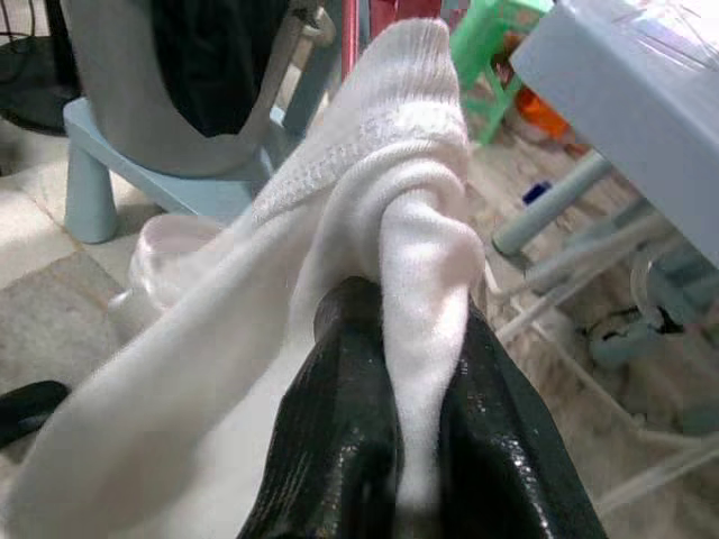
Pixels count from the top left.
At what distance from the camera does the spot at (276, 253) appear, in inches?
Approximately 3.8in.
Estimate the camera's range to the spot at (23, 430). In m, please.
Approximately 0.697m.
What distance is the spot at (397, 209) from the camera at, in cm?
Approximately 6.6cm.
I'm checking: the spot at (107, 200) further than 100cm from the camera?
No.
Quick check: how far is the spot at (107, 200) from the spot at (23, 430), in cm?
Approximately 40.6cm.
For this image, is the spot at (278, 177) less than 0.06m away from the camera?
No.
